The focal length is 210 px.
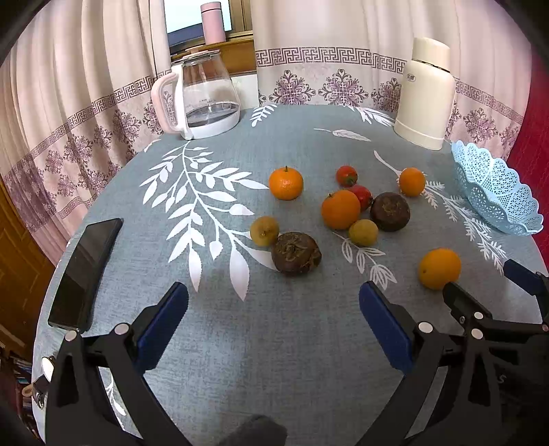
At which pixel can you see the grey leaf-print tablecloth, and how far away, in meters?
[275, 343], 0.135 meters

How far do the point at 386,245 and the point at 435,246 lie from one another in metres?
0.06

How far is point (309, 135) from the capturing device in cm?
36.1

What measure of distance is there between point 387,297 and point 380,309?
0.09m

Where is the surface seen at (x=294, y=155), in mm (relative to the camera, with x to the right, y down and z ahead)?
(35, -107, 313)

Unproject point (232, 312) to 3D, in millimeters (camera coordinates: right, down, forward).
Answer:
(-32, 69, 154)

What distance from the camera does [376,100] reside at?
20.21 inches

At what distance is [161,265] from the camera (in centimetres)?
18.8

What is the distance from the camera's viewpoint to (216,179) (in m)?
0.28

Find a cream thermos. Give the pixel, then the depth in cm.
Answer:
(425, 93), 26.8 cm

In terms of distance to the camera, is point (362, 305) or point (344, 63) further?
point (344, 63)

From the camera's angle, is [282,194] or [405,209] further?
[282,194]

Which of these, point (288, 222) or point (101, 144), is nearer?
point (288, 222)

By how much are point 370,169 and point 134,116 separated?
2.277ft

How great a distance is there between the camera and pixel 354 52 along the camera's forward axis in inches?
15.72

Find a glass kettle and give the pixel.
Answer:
(202, 96)

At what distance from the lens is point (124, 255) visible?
0.650 ft

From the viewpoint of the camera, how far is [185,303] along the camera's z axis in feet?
0.34

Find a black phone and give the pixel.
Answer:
(86, 271)

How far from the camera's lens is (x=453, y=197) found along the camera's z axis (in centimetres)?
22.8

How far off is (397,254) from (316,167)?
0.541ft
